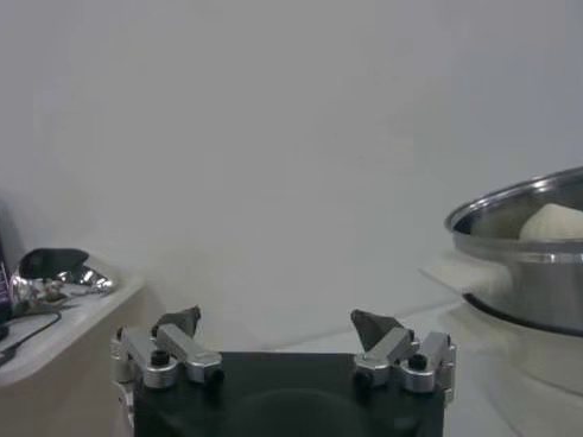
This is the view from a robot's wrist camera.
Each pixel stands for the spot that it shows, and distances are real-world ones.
The point at (83,95) from the point at (157,222), distance? Answer in a sentence.
=> The point at (157,222) lies at a distance from the point at (83,95) of about 264 millimetres.
Tell me the distance between the point at (324,337) and the point at (118,95). Answer in a sentence.
=> Taking depth into account, the point at (324,337) and the point at (118,95) are 580 millimetres apart.
Depth to the point at (344,306), please. Answer in a sentence.
=> The point at (344,306) appears at a camera distance of 730 millimetres.
depth of the point at (116,188)
Tell me briefly.
=> The scene depth at the point at (116,188) is 699 millimetres.
does the point at (524,333) sit closer to the lens than the point at (157,222) does
=> yes
